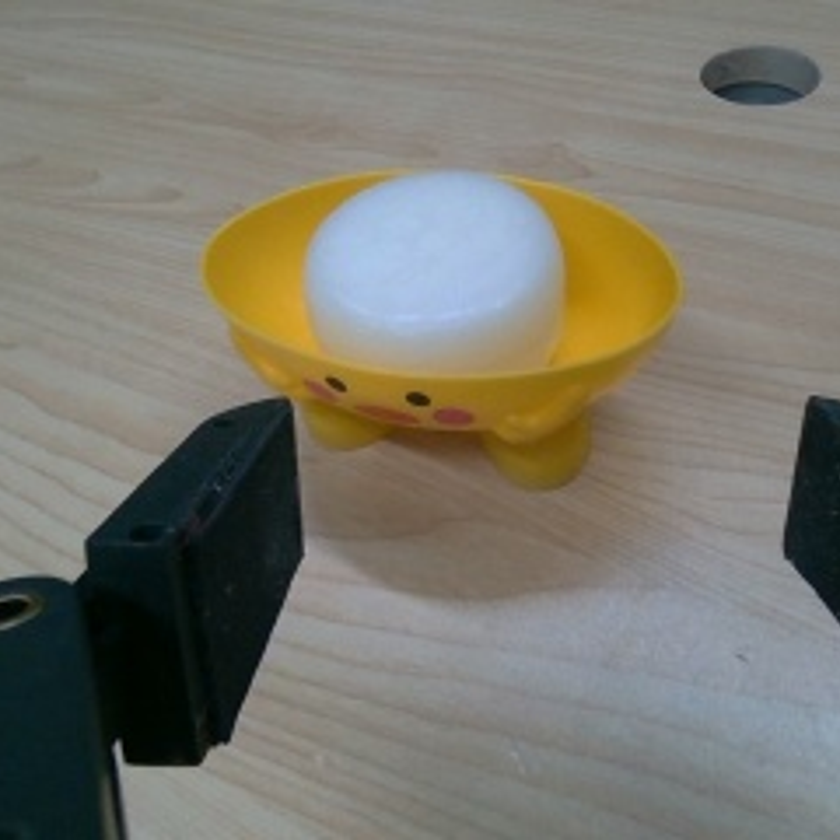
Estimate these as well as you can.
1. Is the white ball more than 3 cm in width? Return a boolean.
True
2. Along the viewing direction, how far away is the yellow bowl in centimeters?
Somewhere near 17.6 cm.
